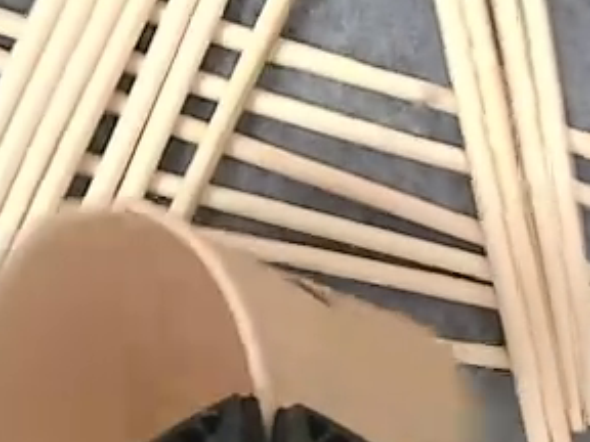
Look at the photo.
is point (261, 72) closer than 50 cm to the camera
yes

